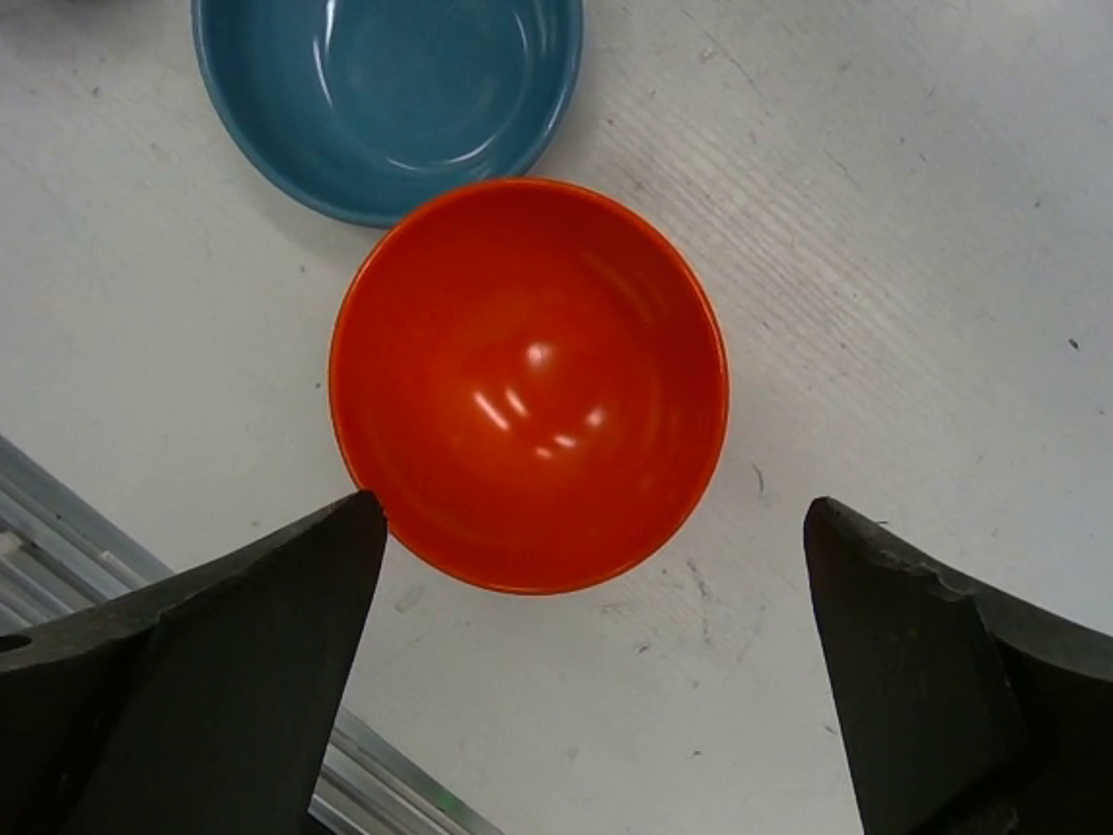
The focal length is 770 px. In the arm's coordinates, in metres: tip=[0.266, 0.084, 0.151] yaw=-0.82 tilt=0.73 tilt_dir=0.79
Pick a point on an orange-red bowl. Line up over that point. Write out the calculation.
Orange-red bowl: pixel (530, 396)
Going straight down, the gripper lands at: (617, 436)
Offset right in the picture ≈ -0.029 m
Offset up in the picture ≈ 0.012 m
Picture right, in the arm's axes = (cos(yaw), sin(yaw)) = (cos(-0.82), sin(-0.82)) = (0.682, -0.731)
Picture up, in the arm's axes = (-sin(yaw), cos(yaw)) = (0.731, 0.682)
Move = offset right × picture right + offset up × picture up = -0.029 × (0.682, -0.731) + 0.012 × (0.731, 0.682) = (-0.011, 0.029) m
Target = tip + move = (0.266, 0.084) + (-0.011, 0.029) = (0.255, 0.113) m
Distance to move = √((-0.011)² + 0.029²) = 0.031 m
Lined up before the move (within 0.02 m)? 0.031 ≥ 0.02, so no
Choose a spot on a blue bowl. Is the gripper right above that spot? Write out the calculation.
Blue bowl: pixel (382, 80)
Going straight down, the gripper lands at: (617, 436)
Offset right in the picture ≈ -0.083 m
Offset up in the picture ≈ 0.117 m
Picture right, in the arm's axes = (cos(yaw), sin(yaw)) = (cos(-0.82), sin(-0.82)) = (0.682, -0.731)
Picture up, in the arm's axes = (-sin(yaw), cos(yaw)) = (0.731, 0.682)
Move = offset right × picture right + offset up × picture up = -0.083 × (0.682, -0.731) + 0.117 × (0.731, 0.682) = (0.029, 0.140) m
Target = tip + move = (0.266, 0.084) + (0.029, 0.140) = (0.295, 0.224) m
Distance to move = √(0.029² + 0.140²) = 0.143 m
Lined up (within 0.02 m)? 0.143 ≥ 0.02, so no
